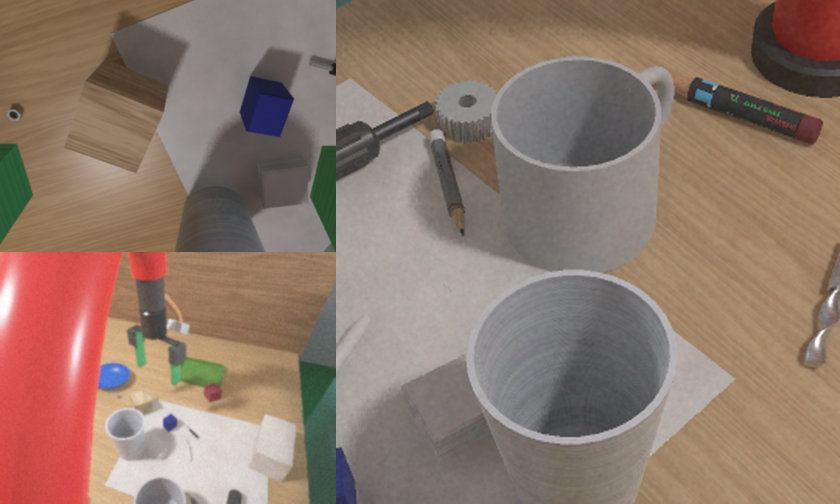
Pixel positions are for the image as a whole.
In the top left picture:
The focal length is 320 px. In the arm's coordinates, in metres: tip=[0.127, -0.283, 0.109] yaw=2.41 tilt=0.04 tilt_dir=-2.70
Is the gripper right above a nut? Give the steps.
Nut: pixel (12, 116)
Where the gripper would land: (180, 62)
Offset right in the picture ≈ -0.135 m
Offset up in the picture ≈ -0.043 m
Picture right, in the arm's axes = (cos(yaw), sin(yaw)) = (cos(2.41), sin(2.41)) = (-0.744, 0.668)
Picture up, in the arm's axes = (-sin(yaw), cos(yaw)) = (-0.668, -0.744)
Move = offset right × picture right + offset up × picture up = -0.135 × (-0.744, 0.668) + (-0.043) × (-0.668, -0.744) = (0.129, -0.058) m
Target = tip + move = (0.127, -0.283) + (0.129, -0.058) = (0.256, -0.341) m
Length of the move = √(0.129² + (-0.058)²) = 0.141 m
Lined up (within 0.02 m)? 0.141 ≥ 0.02, so no
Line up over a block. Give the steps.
Block: pixel (117, 115)
Where the gripper would land: (180, 62)
Offset right in the picture ≈ -0.039 m
Offset up in the picture ≈ -0.020 m
Picture right, in the arm's axes = (cos(yaw), sin(yaw)) = (cos(2.41), sin(2.41)) = (-0.744, 0.668)
Picture up, in the arm's axes = (-sin(yaw), cos(yaw)) = (-0.668, -0.744)
Move = offset right × picture right + offset up × picture up = -0.039 × (-0.744, 0.668) + (-0.020) × (-0.668, -0.744) = (0.042, -0.011) m
Target = tip + move = (0.127, -0.283) + (0.042, -0.011) = (0.169, -0.294) m
Length of the move = √(0.042² + (-0.011)²) = 0.043 m
Already lined up (within 0.02 m)? 0.043 ≥ 0.02, so no
